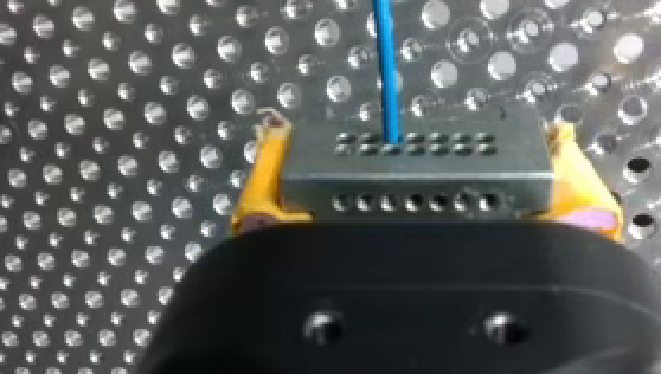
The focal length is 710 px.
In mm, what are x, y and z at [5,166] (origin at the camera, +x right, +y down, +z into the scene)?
(-144, -9, 331)

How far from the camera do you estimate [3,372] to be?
38.0cm

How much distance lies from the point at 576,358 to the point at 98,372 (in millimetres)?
331

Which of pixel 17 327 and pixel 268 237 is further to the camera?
pixel 17 327

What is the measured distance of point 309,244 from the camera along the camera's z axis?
0.079 meters

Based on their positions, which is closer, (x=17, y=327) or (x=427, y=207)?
(x=427, y=207)

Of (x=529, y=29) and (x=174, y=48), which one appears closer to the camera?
(x=529, y=29)

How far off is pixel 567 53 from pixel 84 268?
23.3 cm

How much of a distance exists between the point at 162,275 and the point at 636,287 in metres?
0.271

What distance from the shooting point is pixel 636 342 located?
6.4cm

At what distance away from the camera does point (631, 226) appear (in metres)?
0.236

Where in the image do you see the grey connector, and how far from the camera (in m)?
(420, 171), 0.110 m

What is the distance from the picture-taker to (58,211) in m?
0.329

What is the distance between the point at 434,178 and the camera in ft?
0.357

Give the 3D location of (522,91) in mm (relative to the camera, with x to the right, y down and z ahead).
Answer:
(65, -32, 236)

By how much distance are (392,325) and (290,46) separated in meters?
0.206

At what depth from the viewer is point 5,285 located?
1.183 ft

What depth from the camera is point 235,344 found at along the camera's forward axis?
0.068 meters
